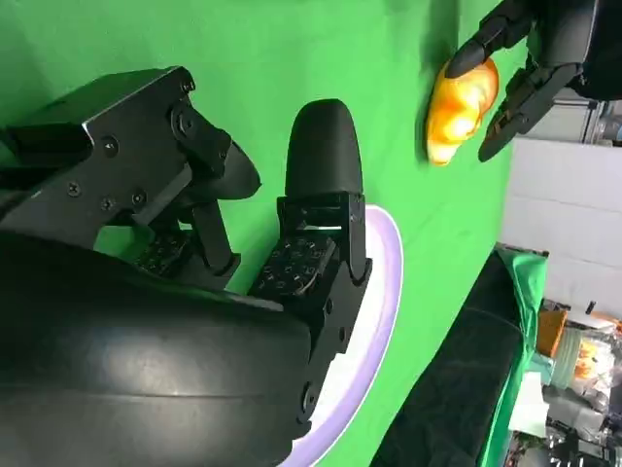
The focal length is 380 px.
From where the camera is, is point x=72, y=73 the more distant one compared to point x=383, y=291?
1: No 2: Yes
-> 1
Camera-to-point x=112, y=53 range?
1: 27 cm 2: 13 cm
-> 2
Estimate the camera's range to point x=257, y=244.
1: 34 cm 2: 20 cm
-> 2
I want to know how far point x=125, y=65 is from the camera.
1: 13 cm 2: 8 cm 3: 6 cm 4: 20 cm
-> 1
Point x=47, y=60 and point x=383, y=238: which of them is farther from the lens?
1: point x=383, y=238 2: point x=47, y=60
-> 1
